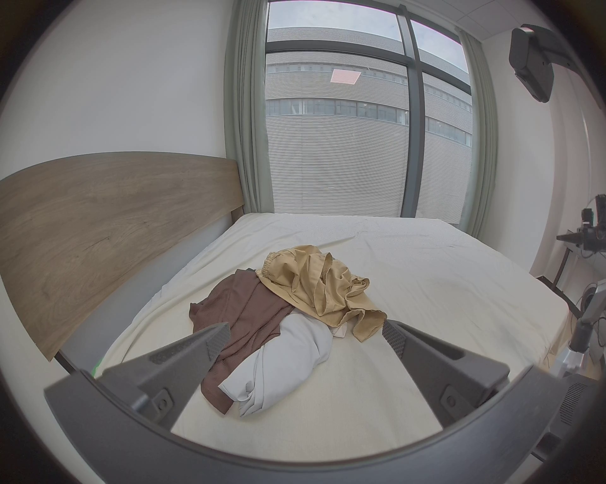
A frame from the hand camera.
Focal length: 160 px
**What distance is there between the spot at pixel (264, 358) and the spot at pixel (436, 238) in cm?**
around 120.8 centimeters

**Estimate depth: the spot at pixel (264, 358). Use cm.**
around 26.9 centimeters

**please estimate depth for the spot at pixel (436, 238)
Use cm.**
around 91.3 centimeters

**Between the spot at pixel (347, 238) and the spot at pixel (440, 336), which is at greater depth?**
the spot at pixel (347, 238)

**how far away is the spot at pixel (342, 189) from the camera in this shot
Use cm.**
around 146.8 centimeters

**Is the spot at pixel (327, 159) further back in the scene than the spot at pixel (218, 190)? (yes/no)**
yes

**Based on this photo, what's the distance between the spot at pixel (342, 189) and the spot at pixel (218, 190) in cm?**
around 106.3 centimeters

